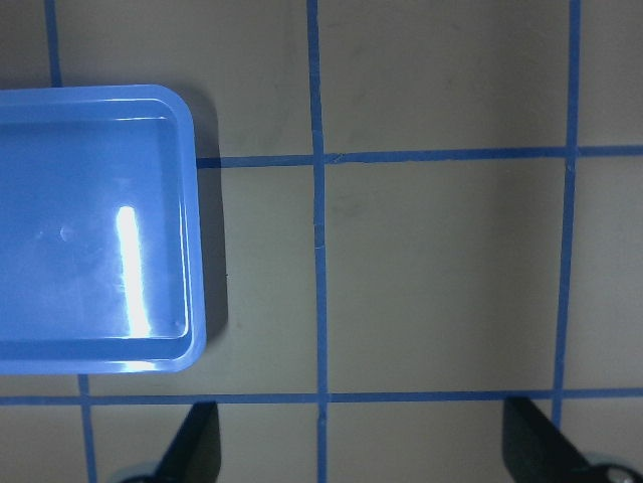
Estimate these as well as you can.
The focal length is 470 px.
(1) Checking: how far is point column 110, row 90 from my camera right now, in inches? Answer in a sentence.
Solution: Measured from the camera, point column 110, row 90 is 16.2 in away.
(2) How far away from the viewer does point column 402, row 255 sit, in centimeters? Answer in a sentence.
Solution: From the viewpoint of this photo, point column 402, row 255 is 45.8 cm away.
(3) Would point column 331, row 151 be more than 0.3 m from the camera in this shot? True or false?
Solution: true
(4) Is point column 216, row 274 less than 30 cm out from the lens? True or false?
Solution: false
